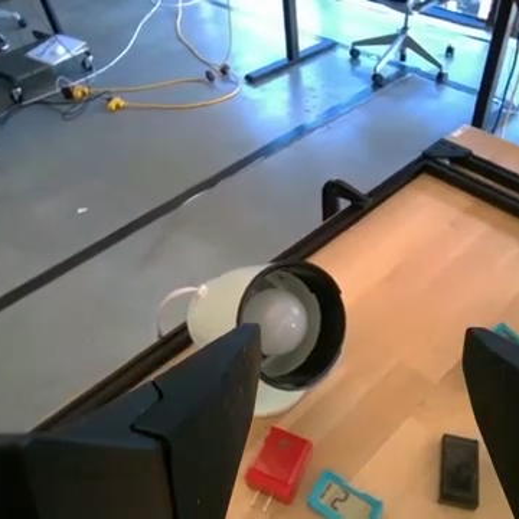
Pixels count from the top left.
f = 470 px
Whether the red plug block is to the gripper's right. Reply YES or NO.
NO
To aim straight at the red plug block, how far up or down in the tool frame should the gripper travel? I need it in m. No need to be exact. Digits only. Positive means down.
0.27
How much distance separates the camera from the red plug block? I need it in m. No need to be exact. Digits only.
0.43
